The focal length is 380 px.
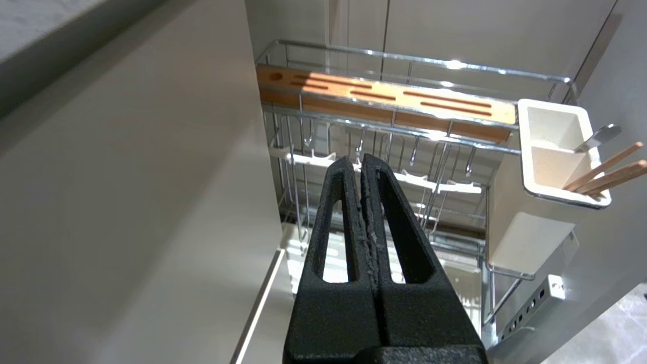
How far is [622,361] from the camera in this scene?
2.647 feet

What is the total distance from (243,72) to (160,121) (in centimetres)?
10.9

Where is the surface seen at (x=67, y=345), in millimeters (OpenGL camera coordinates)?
(-121, -77, -175)

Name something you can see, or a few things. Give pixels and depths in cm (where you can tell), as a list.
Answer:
- metal handle (597,137): 39.3 cm
- cup (547,143)
- rack (414,58): 63.3 cm

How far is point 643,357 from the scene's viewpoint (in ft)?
2.66

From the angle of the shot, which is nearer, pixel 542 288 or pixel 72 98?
pixel 72 98

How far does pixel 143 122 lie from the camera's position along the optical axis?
0.19m

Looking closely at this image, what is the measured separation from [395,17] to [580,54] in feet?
0.96

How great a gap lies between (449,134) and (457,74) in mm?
214

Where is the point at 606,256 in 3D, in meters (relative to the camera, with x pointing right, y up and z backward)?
(0.321, -0.085, -0.426)

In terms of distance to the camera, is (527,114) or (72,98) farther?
(527,114)

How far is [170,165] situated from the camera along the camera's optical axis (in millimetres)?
227

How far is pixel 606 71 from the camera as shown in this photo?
1.715 feet

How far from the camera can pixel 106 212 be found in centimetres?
18.1

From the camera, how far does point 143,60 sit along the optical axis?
0.19 metres

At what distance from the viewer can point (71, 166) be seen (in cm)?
15.7

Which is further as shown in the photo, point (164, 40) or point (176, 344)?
point (176, 344)

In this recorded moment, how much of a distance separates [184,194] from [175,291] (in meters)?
0.07
